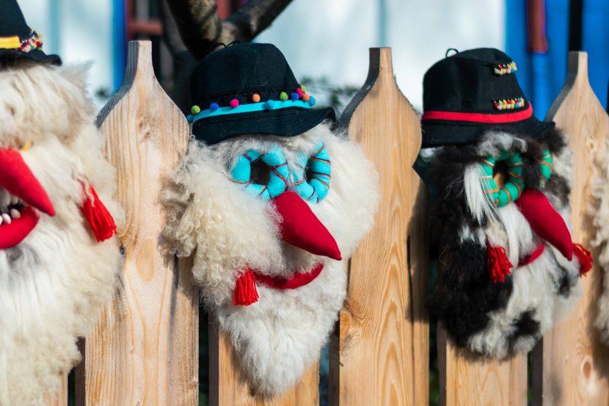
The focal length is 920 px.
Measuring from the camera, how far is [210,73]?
73.2 inches

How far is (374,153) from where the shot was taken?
2.17 meters

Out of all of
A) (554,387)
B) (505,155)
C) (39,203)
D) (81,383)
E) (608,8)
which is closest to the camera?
(39,203)

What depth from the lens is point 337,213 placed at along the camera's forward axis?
194 centimetres

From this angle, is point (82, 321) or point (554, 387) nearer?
point (82, 321)

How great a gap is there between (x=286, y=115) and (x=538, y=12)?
5579 millimetres

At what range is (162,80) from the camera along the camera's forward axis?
203 inches

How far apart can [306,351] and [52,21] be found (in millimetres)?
3734

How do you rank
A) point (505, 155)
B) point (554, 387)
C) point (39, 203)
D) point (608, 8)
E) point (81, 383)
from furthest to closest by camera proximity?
point (608, 8)
point (554, 387)
point (505, 155)
point (81, 383)
point (39, 203)

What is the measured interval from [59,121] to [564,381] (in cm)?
165

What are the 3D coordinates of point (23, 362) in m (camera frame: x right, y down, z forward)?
(-0.50, 0.29, 1.62)

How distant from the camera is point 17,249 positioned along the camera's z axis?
161cm

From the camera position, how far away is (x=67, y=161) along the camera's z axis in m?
1.62

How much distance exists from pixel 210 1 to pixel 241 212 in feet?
2.72

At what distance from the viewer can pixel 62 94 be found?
1602 mm

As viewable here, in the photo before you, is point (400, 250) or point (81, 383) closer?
point (81, 383)

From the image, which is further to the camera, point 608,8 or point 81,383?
point 608,8

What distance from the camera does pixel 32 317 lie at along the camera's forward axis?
161 cm

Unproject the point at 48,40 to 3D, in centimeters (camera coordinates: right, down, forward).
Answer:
(-144, -92, 515)

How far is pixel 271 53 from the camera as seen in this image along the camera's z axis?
187cm

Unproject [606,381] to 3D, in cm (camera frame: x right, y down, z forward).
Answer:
(87, 52, 272)

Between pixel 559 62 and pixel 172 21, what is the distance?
16.8ft

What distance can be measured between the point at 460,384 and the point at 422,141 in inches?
25.1
